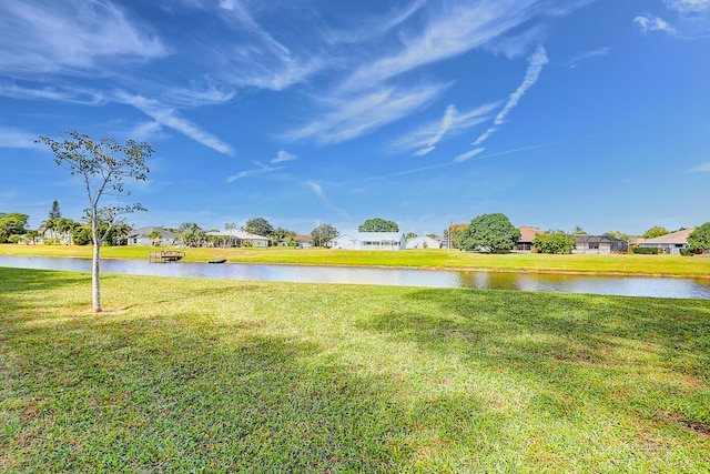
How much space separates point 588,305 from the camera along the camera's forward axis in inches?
302

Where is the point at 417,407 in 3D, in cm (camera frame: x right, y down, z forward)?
(54, 146, 282)

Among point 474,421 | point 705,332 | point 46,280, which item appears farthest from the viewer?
point 46,280

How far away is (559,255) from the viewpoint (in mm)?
38938

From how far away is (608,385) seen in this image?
10.8ft

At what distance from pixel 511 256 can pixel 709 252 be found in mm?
26825

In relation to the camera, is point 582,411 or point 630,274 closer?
point 582,411

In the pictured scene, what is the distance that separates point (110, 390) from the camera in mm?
3137

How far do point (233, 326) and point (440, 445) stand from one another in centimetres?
418

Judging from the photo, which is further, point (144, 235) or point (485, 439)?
point (144, 235)

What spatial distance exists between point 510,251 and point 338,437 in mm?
58550

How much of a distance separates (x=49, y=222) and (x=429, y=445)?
8880cm

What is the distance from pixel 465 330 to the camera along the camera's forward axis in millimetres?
5426

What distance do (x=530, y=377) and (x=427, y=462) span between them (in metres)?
1.88

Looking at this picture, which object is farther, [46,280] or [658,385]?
[46,280]

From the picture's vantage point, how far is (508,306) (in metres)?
7.48

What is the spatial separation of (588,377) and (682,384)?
0.88m

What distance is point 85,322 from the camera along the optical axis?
573cm

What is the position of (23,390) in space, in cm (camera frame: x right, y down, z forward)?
(-311, 144, 311)

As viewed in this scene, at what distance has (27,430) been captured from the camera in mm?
2465

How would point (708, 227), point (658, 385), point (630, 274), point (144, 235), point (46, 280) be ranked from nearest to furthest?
point (658, 385) → point (46, 280) → point (630, 274) → point (708, 227) → point (144, 235)

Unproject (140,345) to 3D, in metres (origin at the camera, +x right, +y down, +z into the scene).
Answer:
(-2.89, 1.46, 4.45)

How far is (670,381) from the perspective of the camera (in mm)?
3422
